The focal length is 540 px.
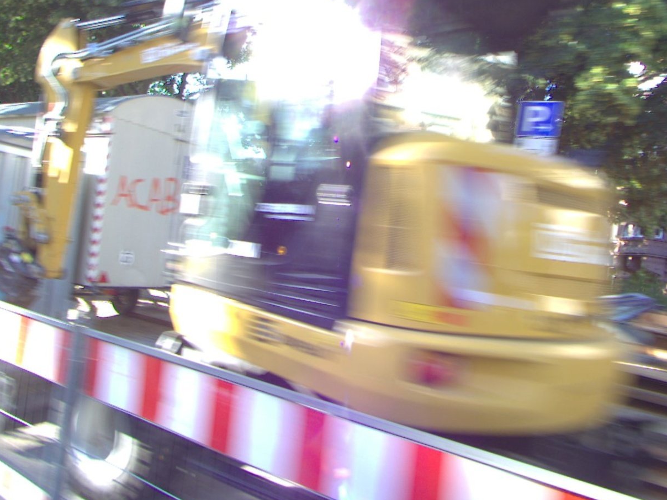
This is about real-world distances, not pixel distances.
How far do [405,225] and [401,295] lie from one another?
261 millimetres

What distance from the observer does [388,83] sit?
83.5 inches

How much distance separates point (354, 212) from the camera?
2.06 m

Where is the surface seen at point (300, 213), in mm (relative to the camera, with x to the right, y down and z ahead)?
(-138, -147, 2296)

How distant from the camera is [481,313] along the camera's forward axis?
76.8 inches

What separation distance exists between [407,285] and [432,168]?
1.41 ft

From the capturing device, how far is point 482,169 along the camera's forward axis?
78.0 inches

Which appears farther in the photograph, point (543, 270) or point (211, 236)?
point (211, 236)

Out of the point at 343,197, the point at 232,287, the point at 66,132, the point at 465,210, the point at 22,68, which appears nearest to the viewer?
the point at 465,210

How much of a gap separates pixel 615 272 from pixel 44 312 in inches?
224

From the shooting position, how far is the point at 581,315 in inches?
90.0

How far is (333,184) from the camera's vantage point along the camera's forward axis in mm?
2213

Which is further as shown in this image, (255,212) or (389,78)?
(255,212)

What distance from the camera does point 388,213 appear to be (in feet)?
6.74

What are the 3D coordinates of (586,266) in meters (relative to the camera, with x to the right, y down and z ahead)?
(1.08, 0.07, 2.31)

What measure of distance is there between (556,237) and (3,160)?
5378mm

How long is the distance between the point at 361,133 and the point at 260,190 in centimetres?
59

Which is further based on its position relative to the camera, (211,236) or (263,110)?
(211,236)

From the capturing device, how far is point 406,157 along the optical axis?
6.77ft

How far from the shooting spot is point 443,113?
230 cm

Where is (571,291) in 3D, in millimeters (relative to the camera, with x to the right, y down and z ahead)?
(983, 162, 2244)

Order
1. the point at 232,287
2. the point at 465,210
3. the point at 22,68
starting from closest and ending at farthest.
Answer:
1. the point at 465,210
2. the point at 232,287
3. the point at 22,68

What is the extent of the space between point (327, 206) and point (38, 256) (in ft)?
11.8
